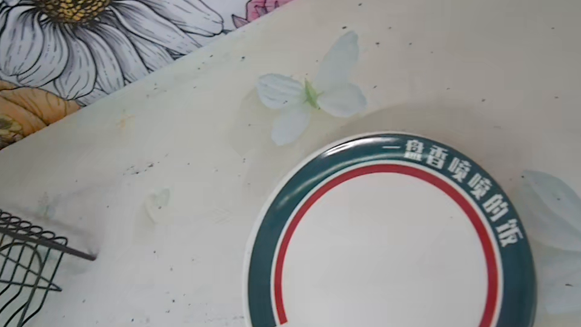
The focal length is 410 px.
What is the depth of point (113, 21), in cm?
44.4
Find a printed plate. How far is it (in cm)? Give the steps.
Pixel: (389, 292)
Edge pixels: (246, 304), (533, 270)
Size in pixels = √((533 − 246)² + (304 − 270)²) = 289 px
Physical size ≈ 17.5 cm
Depth = focal length × physical size ÷ size in pixels = 410 × 17.5 ÷ 289 = 24.8 cm
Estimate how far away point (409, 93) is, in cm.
31.9
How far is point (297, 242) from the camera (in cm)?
30.0
